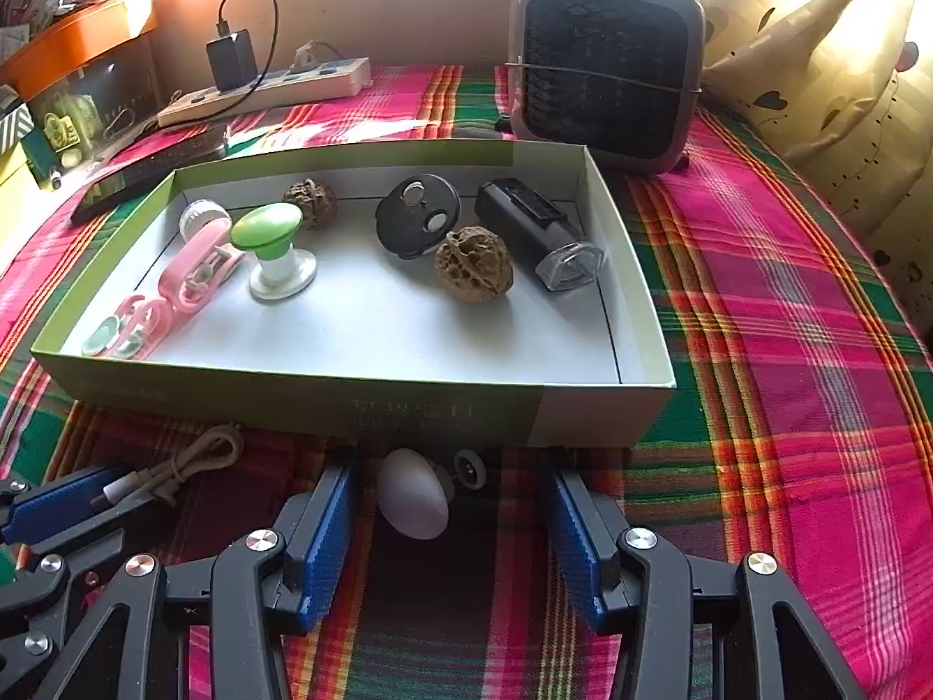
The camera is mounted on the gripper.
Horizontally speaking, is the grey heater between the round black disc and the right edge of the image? Yes
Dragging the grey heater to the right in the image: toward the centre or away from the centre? Away from the centre
